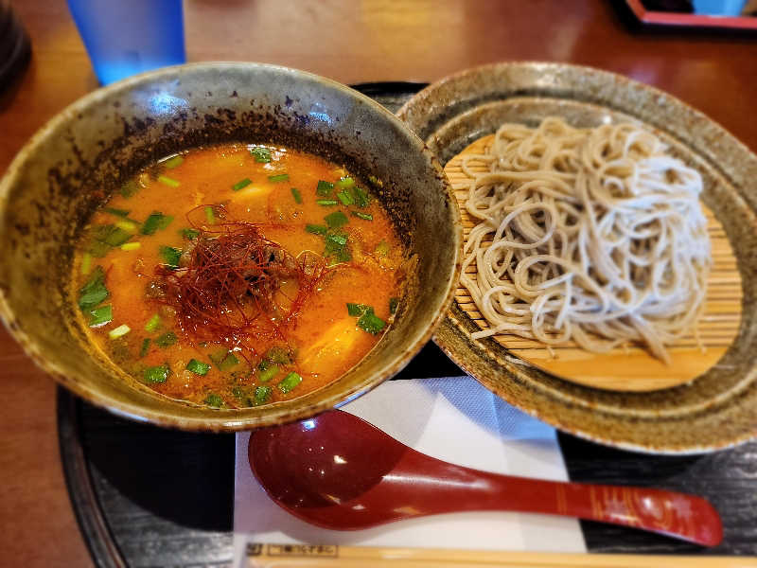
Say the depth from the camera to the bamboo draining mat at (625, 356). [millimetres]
Maybe 327 mm.

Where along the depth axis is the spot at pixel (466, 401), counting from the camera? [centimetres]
Depth: 30.4 cm.

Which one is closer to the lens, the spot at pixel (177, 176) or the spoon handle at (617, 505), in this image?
Looks like the spoon handle at (617, 505).

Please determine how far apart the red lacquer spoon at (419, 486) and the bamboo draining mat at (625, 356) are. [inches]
5.2 in or so.

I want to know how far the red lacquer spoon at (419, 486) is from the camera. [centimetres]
Its depth is about 27.6 cm.

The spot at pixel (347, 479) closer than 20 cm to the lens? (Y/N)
N

